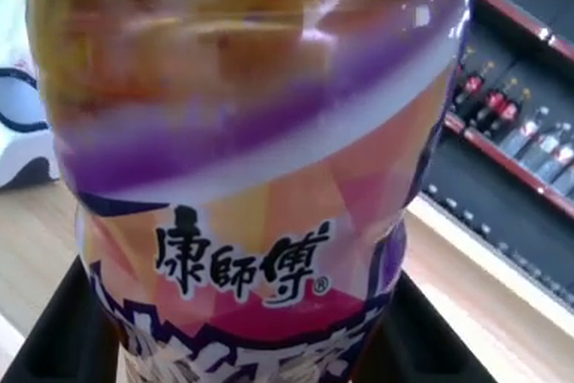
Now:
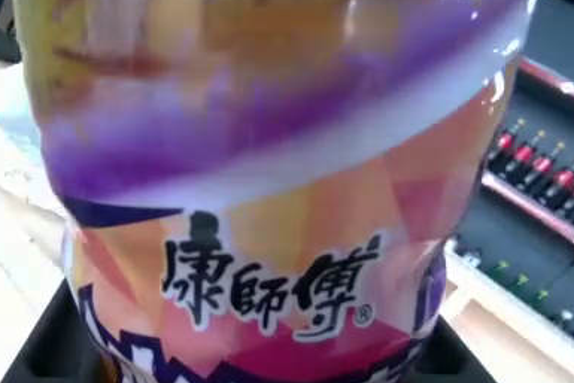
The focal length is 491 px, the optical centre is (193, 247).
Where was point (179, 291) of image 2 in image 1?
moved
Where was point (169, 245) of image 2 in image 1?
moved
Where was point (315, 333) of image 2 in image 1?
moved
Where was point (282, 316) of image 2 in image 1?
moved
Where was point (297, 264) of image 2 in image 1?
moved
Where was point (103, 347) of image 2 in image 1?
on the gripper
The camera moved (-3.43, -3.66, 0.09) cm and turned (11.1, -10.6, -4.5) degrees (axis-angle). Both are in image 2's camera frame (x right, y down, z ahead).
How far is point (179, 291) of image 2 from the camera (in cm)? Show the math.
In image 1: it moved, so can't triangulate
Estimated depth ≈ 6.4 cm
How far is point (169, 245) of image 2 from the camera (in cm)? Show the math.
In image 1: it moved, so can't triangulate
Estimated depth ≈ 6.2 cm
